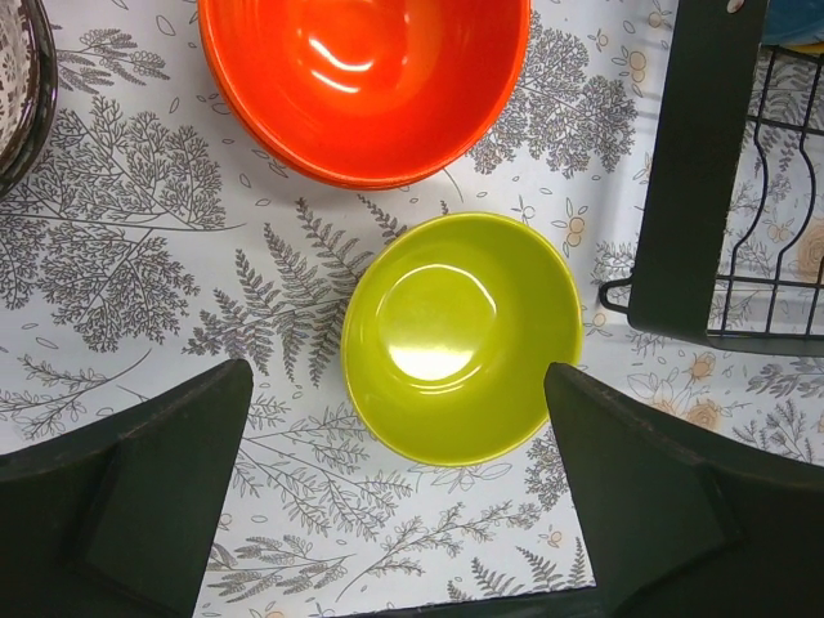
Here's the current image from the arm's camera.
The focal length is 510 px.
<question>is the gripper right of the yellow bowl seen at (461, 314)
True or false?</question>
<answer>false</answer>
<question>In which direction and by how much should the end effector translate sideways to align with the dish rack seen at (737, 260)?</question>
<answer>right 21.5 cm</answer>
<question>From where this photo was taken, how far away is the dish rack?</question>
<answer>32.0 cm</answer>
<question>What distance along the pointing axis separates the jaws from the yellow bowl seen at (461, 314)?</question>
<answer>8.3 cm</answer>
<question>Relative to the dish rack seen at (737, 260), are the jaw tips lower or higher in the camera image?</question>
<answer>lower</answer>
